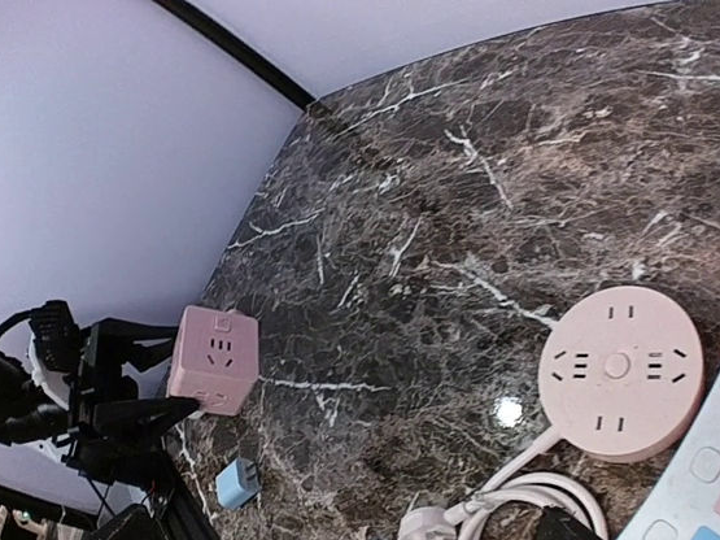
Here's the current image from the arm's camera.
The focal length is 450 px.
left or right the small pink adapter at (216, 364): Left.
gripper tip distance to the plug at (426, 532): 190 millimetres.
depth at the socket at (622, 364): 213 millimetres.
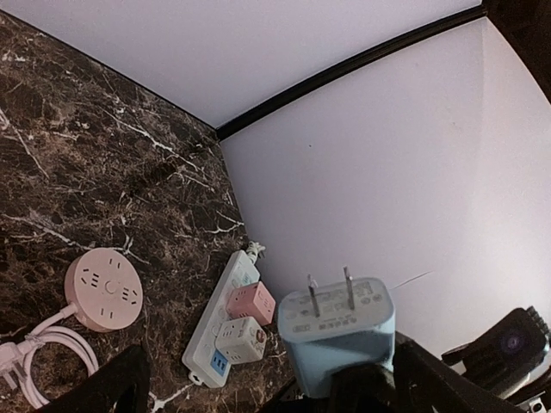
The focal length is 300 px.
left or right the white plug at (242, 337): Left.
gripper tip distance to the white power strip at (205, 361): 352 millimetres.
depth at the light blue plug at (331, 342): 90 millimetres.
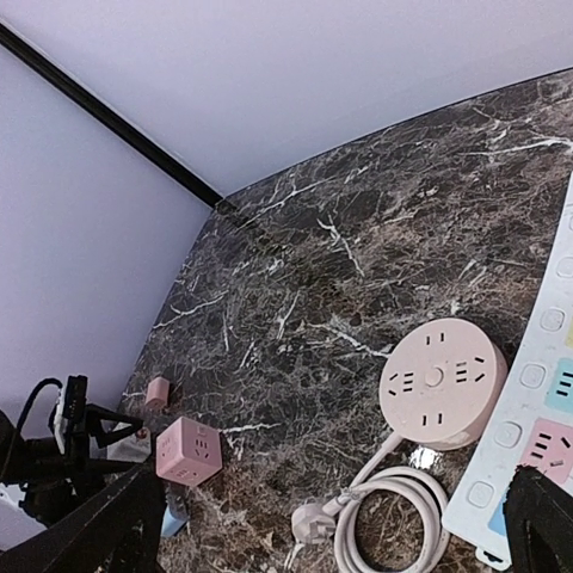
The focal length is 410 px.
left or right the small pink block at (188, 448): Left.
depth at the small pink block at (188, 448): 421 millimetres.
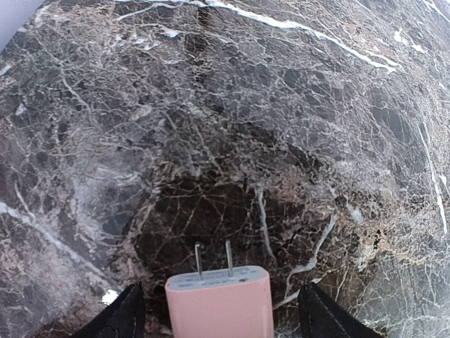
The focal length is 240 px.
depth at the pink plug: 80 millimetres.
